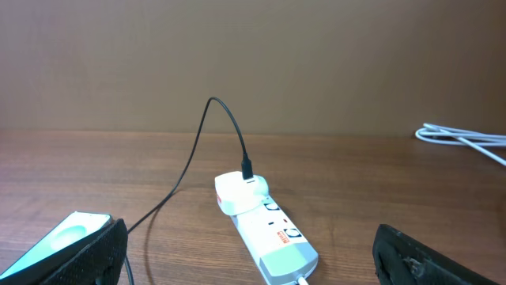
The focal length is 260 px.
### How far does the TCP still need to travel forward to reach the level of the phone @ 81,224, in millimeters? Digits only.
204

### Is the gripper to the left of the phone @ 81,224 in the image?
nope

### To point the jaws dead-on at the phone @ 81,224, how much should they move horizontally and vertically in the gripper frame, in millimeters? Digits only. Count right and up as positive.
-239, -183

